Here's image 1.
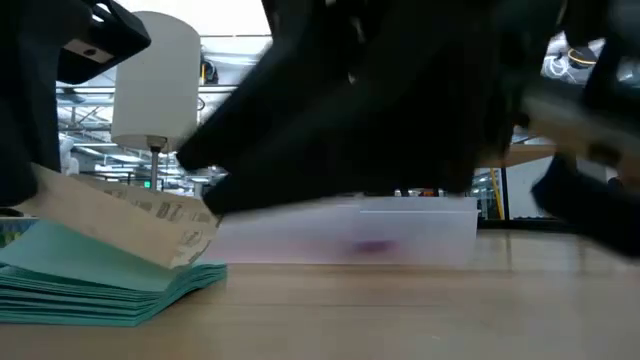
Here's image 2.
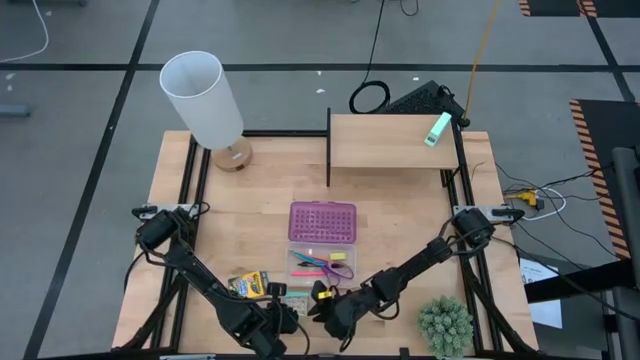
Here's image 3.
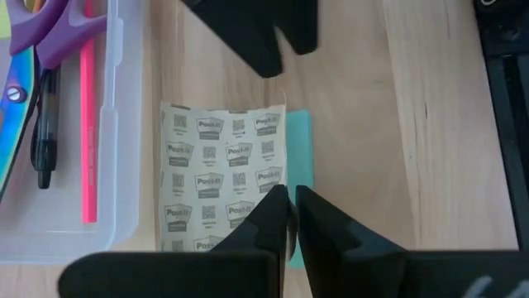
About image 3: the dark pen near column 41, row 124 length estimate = 7 cm
